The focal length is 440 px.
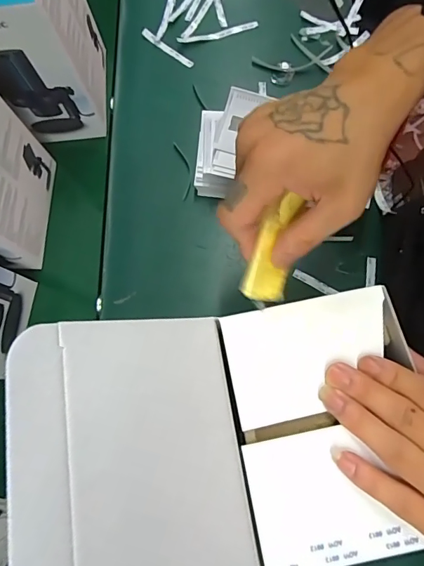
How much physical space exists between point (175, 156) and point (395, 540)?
456mm

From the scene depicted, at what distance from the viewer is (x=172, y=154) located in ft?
1.852

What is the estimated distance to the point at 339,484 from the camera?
0.892ft

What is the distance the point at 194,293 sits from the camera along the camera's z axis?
1.746 feet

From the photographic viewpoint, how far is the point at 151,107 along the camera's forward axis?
1.882 feet

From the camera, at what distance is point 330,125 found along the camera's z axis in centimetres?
23.3

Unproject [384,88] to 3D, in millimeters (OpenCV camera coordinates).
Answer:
(98, -111, 236)

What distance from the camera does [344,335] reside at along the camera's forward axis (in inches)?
11.49

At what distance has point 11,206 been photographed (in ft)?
1.522

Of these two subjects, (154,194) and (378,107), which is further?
(154,194)

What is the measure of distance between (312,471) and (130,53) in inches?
22.44

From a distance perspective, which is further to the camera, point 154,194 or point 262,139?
point 154,194

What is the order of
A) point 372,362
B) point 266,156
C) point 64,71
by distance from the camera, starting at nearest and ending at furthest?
1. point 266,156
2. point 372,362
3. point 64,71

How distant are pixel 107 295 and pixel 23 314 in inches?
3.69

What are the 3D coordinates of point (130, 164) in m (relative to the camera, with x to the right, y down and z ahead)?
(-0.106, -0.154, 0.550)

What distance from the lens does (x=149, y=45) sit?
1.957 ft

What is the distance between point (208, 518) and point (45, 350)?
13.3cm

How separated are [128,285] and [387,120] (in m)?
0.368

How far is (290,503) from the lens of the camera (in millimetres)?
272

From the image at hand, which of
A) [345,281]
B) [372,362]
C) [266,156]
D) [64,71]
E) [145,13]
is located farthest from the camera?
[145,13]

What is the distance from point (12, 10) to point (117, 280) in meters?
0.299

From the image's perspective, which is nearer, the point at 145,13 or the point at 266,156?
the point at 266,156

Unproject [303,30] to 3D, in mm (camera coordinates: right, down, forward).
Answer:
(133, -365, 593)
